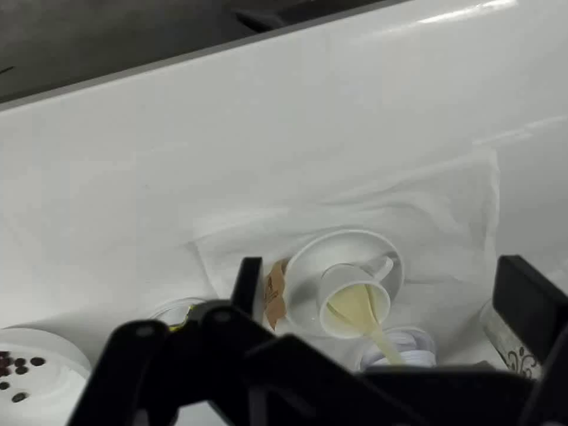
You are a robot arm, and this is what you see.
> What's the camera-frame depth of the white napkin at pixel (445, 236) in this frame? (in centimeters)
The white napkin at pixel (445, 236) sits about 41.3 centimeters away.
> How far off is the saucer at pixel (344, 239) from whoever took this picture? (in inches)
Its depth is about 15.0 inches.
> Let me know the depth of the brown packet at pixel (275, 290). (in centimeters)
About 38.5 centimeters from the camera.
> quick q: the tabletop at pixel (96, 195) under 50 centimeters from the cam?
Yes.
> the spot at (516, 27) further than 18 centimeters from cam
Yes.
